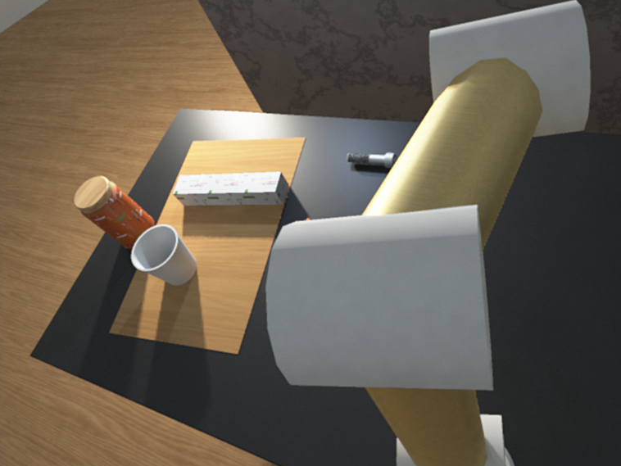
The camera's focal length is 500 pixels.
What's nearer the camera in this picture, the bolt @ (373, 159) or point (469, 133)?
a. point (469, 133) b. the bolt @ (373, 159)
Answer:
a.
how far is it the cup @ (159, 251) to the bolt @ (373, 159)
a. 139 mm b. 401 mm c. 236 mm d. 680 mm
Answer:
b.
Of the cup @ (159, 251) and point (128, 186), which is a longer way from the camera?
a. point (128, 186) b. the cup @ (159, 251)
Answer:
a.
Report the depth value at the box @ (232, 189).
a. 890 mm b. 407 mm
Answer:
a.
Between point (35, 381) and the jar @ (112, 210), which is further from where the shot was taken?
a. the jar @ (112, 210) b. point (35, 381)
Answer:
b.
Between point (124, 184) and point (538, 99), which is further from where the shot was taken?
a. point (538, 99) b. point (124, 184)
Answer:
b.
